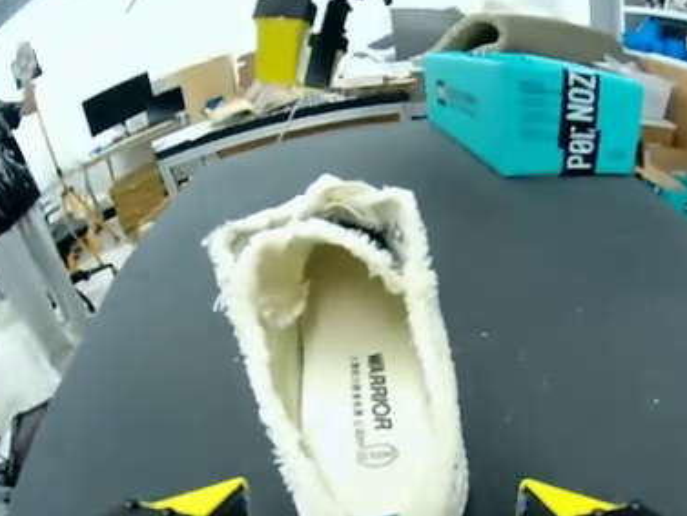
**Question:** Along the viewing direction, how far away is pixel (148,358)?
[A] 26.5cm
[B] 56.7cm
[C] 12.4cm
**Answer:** [A]

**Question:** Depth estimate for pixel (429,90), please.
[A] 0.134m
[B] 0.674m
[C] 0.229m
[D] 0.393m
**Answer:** [B]

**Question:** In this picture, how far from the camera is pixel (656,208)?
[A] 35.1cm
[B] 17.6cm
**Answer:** [A]

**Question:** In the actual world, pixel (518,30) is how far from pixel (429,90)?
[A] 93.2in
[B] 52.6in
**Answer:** [B]

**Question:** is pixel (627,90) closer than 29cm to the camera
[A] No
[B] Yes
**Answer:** [A]

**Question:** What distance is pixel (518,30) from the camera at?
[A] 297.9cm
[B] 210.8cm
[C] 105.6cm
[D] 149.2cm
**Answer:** [D]

